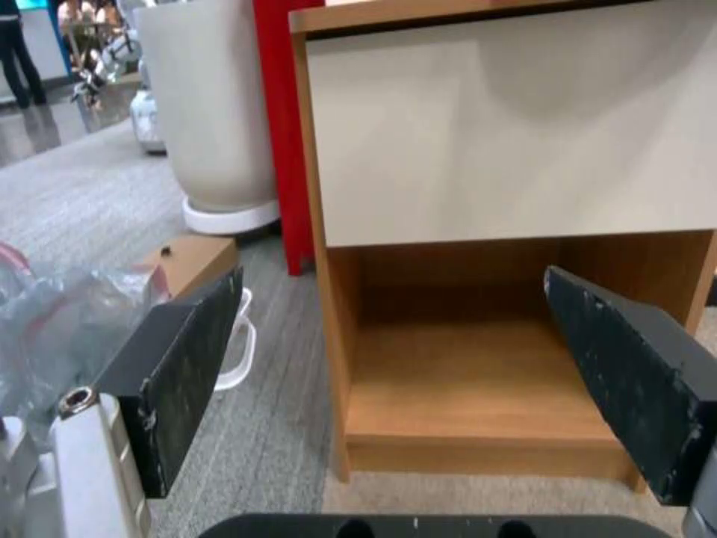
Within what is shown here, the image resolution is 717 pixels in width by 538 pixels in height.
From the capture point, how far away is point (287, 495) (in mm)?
501

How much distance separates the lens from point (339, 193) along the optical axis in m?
0.344

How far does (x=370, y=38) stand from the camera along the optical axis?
0.291 metres

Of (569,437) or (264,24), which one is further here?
(264,24)

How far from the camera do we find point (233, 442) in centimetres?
57.3

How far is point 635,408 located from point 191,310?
0.356 feet

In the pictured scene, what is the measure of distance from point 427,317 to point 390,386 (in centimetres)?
15.0

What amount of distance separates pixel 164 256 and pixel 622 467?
3.315 feet

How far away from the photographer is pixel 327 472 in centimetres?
52.2

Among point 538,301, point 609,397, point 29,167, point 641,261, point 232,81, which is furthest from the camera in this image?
point 29,167

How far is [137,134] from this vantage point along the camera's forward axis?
2046mm

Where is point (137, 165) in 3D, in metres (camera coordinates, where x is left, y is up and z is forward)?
(1.196, 0.419, 1.955)

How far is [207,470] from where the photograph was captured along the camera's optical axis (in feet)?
1.769

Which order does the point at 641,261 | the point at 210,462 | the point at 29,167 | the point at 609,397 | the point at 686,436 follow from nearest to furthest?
1. the point at 686,436
2. the point at 609,397
3. the point at 641,261
4. the point at 210,462
5. the point at 29,167

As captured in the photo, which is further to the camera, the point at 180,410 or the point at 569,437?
the point at 569,437

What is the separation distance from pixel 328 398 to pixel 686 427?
1.913 feet

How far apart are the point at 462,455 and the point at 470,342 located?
0.149 meters

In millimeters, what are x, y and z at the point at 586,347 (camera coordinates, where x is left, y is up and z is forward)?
(-63, -16, 100)

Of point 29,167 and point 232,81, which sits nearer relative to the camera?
point 232,81

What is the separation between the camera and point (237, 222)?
3.337 feet

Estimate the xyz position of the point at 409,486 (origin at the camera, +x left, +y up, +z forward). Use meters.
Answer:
(-0.068, -0.220, 0.491)

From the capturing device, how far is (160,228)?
1.265 m

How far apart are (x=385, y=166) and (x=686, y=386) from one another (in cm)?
27.6
